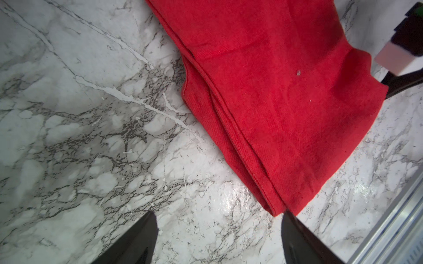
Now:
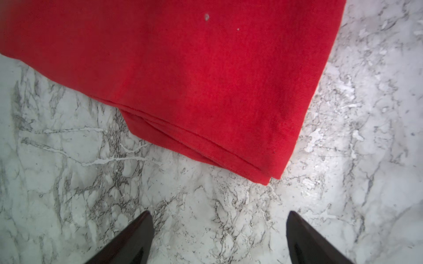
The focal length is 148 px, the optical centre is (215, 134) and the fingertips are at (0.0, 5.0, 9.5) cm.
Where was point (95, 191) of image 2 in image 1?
[78, 126]
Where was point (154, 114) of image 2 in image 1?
[227, 103]
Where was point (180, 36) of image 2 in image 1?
[277, 65]
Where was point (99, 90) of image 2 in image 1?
[187, 34]
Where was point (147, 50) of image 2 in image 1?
[250, 49]
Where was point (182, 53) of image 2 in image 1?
[274, 80]
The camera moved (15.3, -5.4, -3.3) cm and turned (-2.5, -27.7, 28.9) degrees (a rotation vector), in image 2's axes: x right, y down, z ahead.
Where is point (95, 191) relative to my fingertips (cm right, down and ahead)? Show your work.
Same point in image 1: (78, 126)
Lens distortion: small
Without the rotation = (78, 126) rotated by (2.5, 27.7, -28.9) degrees = (181, 158)
Disparity in x = 181 − 95 = 86 px
Pixels from centre = 181 − 215 = -34 px
Depth = (focal length × move right − pixels from centre × move ahead) / disparity = (148 × 15.3 − (-34) × (-3.3)) / 86 = (2264.4 − 112.2) / 86 = 2152.2 / 86 = 25.0 cm
Right of the camera ≈ -20.4 cm
Down from the camera ≈ 9.1 cm
Offset = (right, down, depth) − fingertips = (-20.4, 9.1, 25.0) − (0.0, 5.0, 9.5) = (-20.4, 4.1, 15.5) cm
Between the fingers? no
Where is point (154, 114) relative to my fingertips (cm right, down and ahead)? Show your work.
Same point in image 1: (227, 103)
Lens distortion: small
Without the rotation = (227, 103) rotated by (2.5, 27.7, -28.9) degrees = (283, 69)
Disparity in x = 283 − 154 = 129 px
Pixels from centre = 283 − 215 = 68 px
Depth = (focal length × move right − pixels from centre × move ahead) / disparity = (148 × 15.3 − 68 × (-3.3)) / 129 = (2264.4 − (-224.4)) / 129 = 2488.8 / 129 = 19.3 cm
Right of the camera ≈ -8.0 cm
Down from the camera ≈ -2.4 cm
Offset = (right, down, depth) − fingertips = (-8.0, -2.4, 19.3) − (0.0, 5.0, 9.5) = (-8.0, -7.4, 9.8) cm
Between the fingers? no
